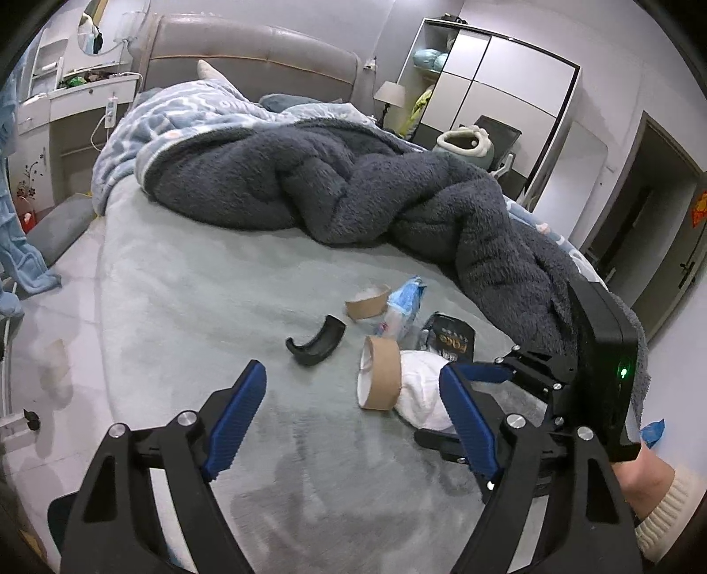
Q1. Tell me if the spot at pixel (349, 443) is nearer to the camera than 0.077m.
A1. no

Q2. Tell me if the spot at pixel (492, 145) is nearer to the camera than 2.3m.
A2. yes

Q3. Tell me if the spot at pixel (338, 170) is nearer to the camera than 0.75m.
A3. yes

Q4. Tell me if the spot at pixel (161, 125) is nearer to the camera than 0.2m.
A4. no

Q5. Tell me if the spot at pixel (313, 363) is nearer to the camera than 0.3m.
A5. yes

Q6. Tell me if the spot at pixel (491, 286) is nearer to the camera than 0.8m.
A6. yes

